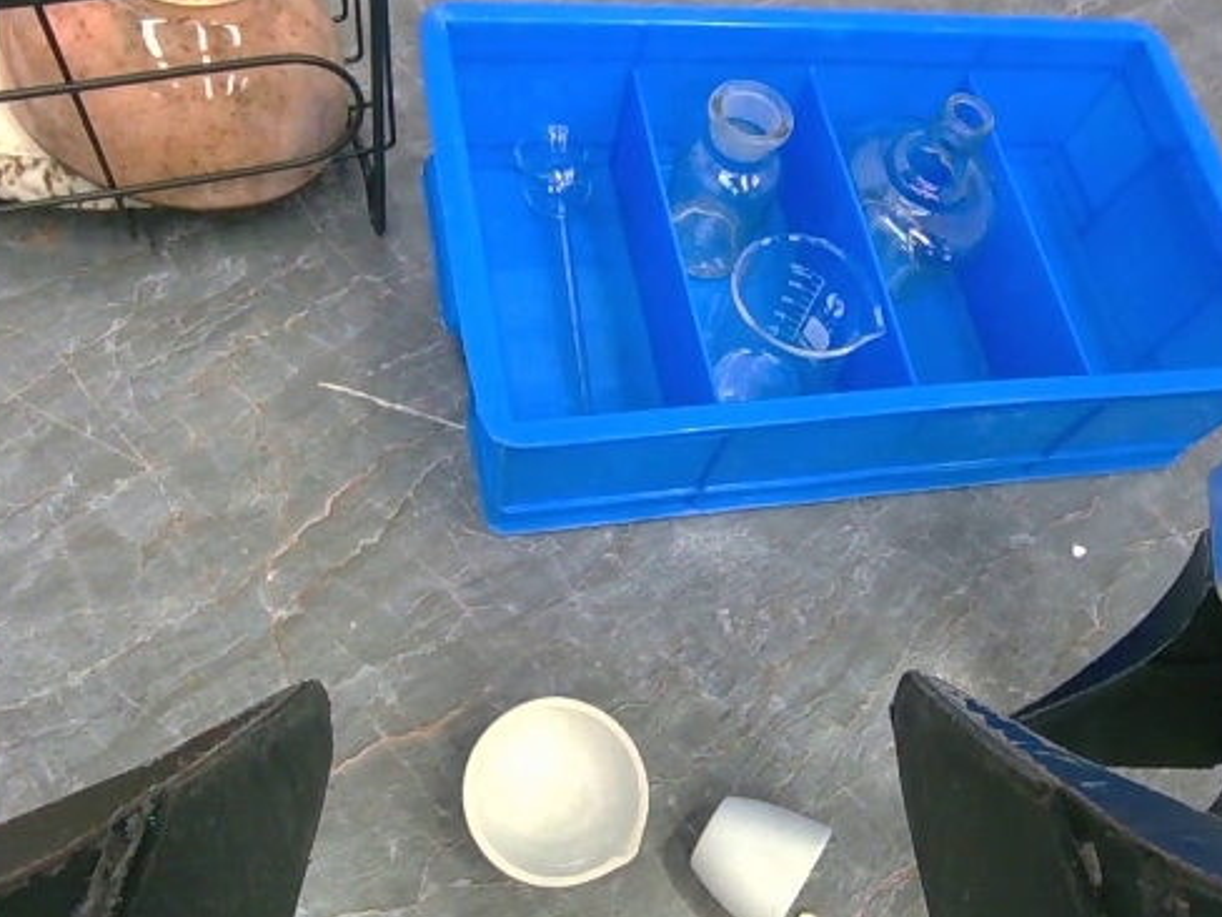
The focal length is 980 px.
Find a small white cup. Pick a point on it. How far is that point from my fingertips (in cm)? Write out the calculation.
Where the fingertips would meet: pixel (610, 703), depth ≈ 14.9 cm
Small white cup: pixel (754, 853), depth ≈ 33.2 cm
Ahead = object depth - fingertip depth = 33.2 - 14.9 = 18.3 cm
Right of the fingertips ≈ 4.7 cm
Down from the fingertips ≈ 7.4 cm
Straight-line distance = √(ahead² + right² + down²) = √(18.3² + 4.7² + 7.4²) = 20.3 cm
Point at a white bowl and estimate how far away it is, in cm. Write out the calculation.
Pixel: (554, 777)
Edge pixels: (555, 697), (555, 885)
Apparent span = 885 - 697 = 188 px
Actual span ≈ 6.5 cm
Depth = focal length × actual span / apparent span = 980 × 6.5 / 188 = 33.9 cm
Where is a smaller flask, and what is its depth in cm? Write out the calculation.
Pixel: (722, 189)
Edge pixels: (680, 164), (775, 195)
Apparent span = √((775 - 680)² + (195 - 164)²) = 100 px
Actual span ≈ 4.3 cm
Depth = focal length × actual span / apparent span = 980 × 4.3 / 100 = 42.1 cm
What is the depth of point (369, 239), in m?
0.435
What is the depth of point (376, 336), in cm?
41.8
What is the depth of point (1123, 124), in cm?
47.2
